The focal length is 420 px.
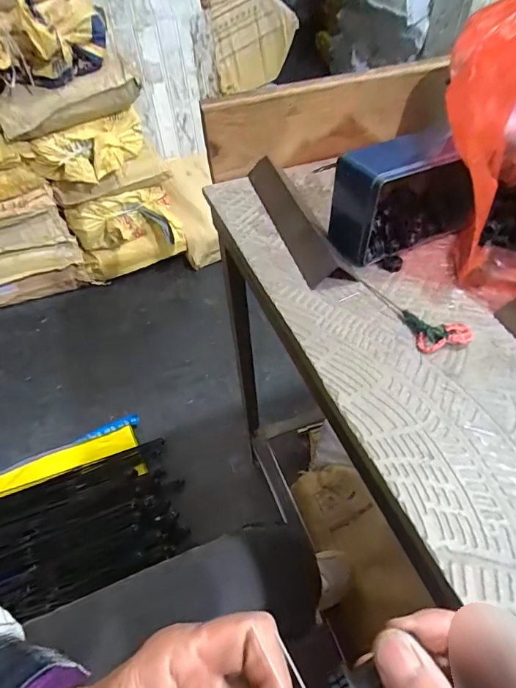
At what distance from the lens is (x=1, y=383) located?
4.688ft

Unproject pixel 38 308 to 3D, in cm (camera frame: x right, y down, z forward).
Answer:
(-89.9, -14.6, 171.4)

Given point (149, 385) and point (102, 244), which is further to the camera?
point (102, 244)

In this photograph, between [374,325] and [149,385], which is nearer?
[374,325]

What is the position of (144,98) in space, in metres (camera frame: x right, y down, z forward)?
(-0.547, -1.176, 2.007)

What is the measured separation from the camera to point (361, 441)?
0.299m

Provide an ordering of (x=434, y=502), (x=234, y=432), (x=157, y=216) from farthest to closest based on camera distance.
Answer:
(x=157, y=216) → (x=234, y=432) → (x=434, y=502)

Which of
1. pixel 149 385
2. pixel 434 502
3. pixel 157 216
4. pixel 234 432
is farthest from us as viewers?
pixel 157 216

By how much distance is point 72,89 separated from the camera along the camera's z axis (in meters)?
1.316

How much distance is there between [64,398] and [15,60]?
1003mm

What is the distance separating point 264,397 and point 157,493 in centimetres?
43.7

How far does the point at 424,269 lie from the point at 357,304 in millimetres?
93

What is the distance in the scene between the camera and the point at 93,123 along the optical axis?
143.8 centimetres

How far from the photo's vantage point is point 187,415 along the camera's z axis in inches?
50.06

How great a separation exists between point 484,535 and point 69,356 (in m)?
1.485

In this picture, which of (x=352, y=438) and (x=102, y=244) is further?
(x=102, y=244)

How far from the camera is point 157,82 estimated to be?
1933 mm

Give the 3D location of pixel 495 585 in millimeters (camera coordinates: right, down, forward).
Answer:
(135, 137, 237)

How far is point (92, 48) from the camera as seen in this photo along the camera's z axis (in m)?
1.287

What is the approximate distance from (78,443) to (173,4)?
5.539 ft

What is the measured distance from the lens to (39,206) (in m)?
1.483

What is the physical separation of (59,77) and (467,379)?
147.6 centimetres

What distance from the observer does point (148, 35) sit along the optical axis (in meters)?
1.717
